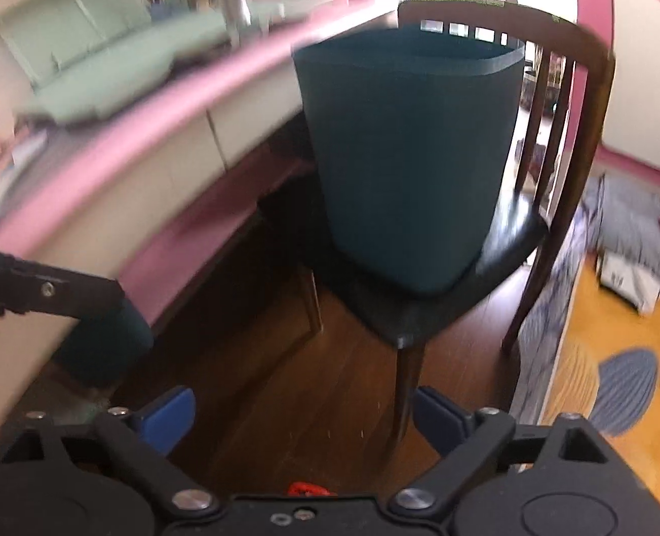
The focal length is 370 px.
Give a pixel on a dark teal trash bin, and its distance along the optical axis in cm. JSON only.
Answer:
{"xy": [409, 160], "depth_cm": 33.5}

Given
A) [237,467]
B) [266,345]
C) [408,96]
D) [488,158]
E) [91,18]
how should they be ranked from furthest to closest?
[266,345], [237,467], [91,18], [488,158], [408,96]

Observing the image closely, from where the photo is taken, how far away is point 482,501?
51 mm

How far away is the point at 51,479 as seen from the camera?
0.05 meters

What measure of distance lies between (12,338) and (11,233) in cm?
8.3

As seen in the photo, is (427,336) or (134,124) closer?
(134,124)

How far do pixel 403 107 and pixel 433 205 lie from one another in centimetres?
10.8

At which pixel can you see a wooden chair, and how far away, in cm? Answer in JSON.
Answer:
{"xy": [506, 232], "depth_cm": 54.9}

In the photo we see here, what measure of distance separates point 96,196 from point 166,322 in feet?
3.04

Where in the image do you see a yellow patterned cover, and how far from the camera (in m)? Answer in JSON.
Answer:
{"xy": [618, 363], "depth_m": 0.391}

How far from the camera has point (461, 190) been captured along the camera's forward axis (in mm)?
351

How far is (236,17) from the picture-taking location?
1.207 ft

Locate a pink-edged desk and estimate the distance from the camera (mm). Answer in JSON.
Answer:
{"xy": [192, 135], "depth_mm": 328}

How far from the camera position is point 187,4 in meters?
0.68

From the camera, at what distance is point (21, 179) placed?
275 millimetres

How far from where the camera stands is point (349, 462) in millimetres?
748

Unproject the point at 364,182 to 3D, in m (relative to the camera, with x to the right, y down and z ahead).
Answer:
(0.037, -0.091, 0.394)

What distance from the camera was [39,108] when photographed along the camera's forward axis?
0.35 meters

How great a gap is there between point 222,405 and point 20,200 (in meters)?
0.76

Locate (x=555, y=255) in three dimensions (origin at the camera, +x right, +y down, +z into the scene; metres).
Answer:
(0.413, -0.032, 0.602)

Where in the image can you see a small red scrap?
(308, 489)

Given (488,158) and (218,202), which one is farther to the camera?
(218,202)
